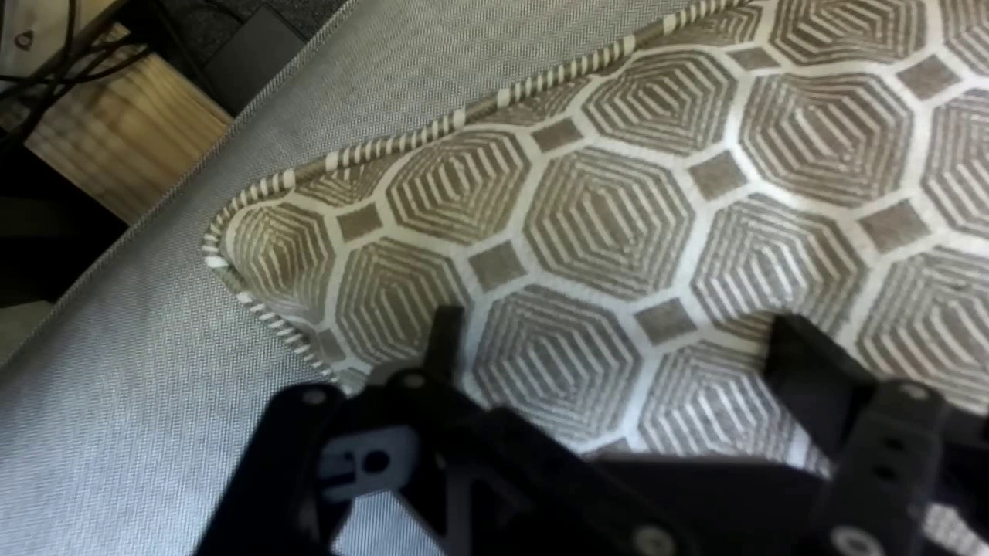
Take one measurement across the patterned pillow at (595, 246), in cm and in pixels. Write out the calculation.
Actual size ≈ 12.8 cm
Edges: (595, 52), (595, 451)
Size in pixels = 451 − 52 = 399 px
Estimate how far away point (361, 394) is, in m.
0.119
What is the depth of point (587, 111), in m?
0.177
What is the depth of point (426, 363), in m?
0.125
